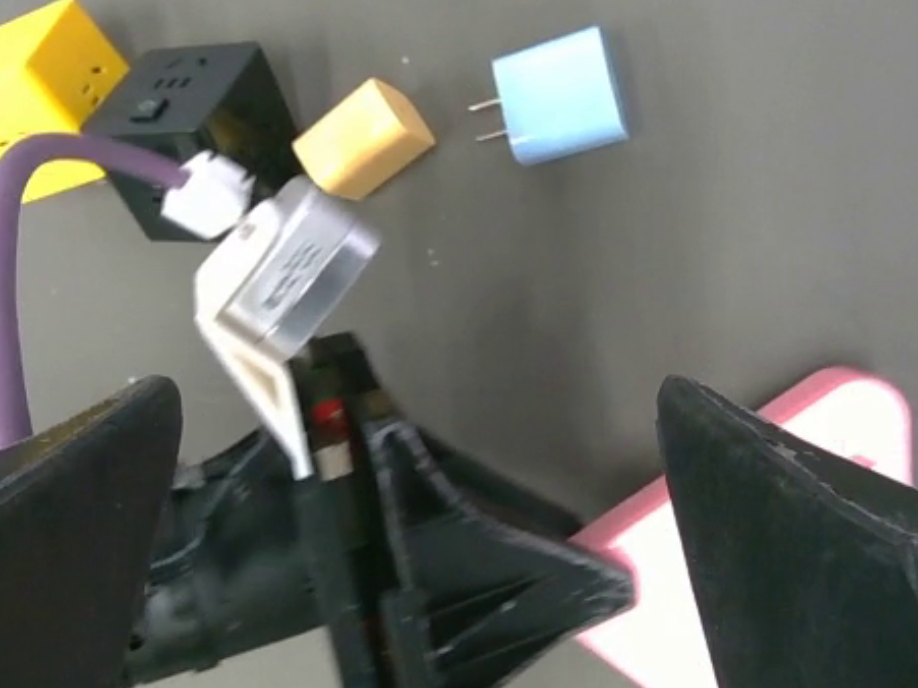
In the camera image, which way does the gripper travel when it goes straight from the light blue plug at (556, 92) over to the white plug at (208, 204): left or right?
left
If tape were laid horizontally from the left edge of the picture, which would it reach using less tape, the light blue plug at (556, 92) or the white plug at (208, 204)?
the white plug
Measuring each object's horizontal distance from the right edge of the image, which is farther, the black cube socket at (186, 102) or the yellow cube socket at (371, 135)?
the black cube socket
Which piece, left or right, would the yellow cube socket at (371, 135) land in if the picture were sliced top to bottom at a point between the yellow cube socket at (371, 135) and the black cube socket at (186, 102)?
right
